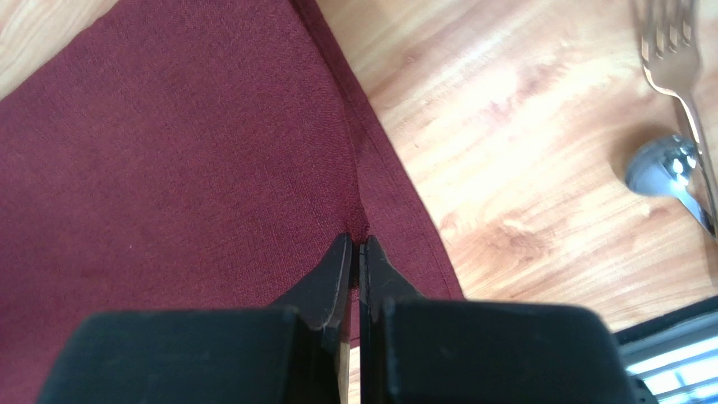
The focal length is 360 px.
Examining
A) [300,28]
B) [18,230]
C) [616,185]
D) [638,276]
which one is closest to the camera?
[300,28]

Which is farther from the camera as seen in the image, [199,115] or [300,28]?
[199,115]

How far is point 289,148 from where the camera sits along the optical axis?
0.231 metres

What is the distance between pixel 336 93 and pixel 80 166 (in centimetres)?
19.4

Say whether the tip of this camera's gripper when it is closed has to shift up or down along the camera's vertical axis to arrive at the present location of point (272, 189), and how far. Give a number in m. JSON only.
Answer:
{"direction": "up", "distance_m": 0.024}

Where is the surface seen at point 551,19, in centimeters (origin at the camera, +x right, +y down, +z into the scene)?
(10.4, -9.5, 18.8)

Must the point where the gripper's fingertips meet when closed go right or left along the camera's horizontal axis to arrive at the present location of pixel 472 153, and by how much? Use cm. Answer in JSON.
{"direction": "right", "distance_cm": 7.4}

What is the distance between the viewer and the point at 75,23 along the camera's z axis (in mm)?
218

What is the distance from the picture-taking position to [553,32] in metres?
0.191

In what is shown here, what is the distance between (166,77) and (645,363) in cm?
40.9

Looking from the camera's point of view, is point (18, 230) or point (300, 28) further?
point (18, 230)

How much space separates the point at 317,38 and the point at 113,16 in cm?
12.3

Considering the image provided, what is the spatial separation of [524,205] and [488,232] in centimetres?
3.0

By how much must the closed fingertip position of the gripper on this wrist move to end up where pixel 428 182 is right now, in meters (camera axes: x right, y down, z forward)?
(0.050, -0.029, 0.088)

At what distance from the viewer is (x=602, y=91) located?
0.658 ft

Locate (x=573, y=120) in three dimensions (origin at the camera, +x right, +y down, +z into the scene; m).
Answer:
(0.128, -0.047, 0.209)

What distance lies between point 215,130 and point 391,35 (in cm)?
12.4

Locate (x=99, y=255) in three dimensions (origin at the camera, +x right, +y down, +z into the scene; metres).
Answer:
(-0.201, 0.043, 0.281)

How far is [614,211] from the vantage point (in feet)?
0.759

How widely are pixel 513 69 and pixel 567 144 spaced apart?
5.8cm

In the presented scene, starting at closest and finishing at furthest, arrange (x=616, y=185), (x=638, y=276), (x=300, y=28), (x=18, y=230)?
(x=300, y=28) < (x=616, y=185) < (x=638, y=276) < (x=18, y=230)

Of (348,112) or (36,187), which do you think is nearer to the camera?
(348,112)

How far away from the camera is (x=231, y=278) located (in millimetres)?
271

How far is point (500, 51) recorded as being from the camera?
0.649 ft

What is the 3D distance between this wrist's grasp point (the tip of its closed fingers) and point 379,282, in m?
0.057

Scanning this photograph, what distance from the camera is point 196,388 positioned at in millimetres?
30

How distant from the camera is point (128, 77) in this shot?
0.225 meters
